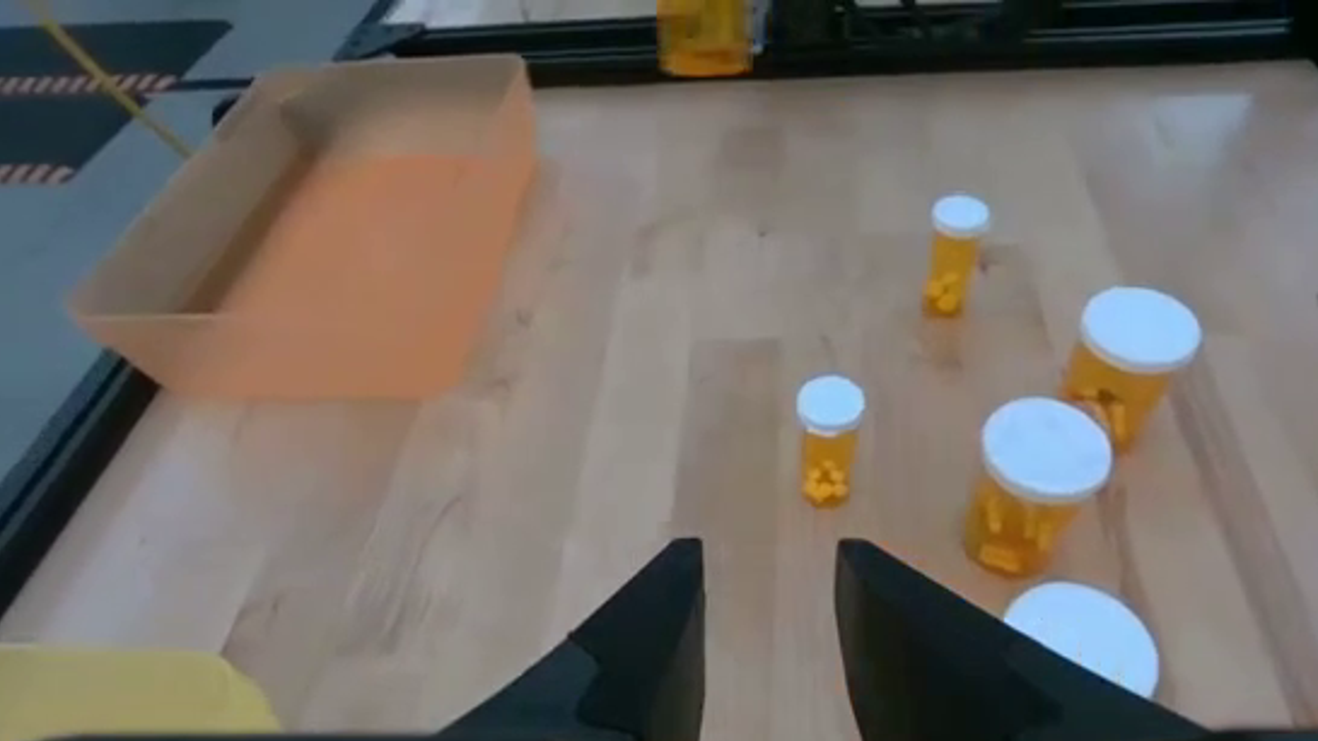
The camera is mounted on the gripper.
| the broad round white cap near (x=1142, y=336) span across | 4.6 cm. |
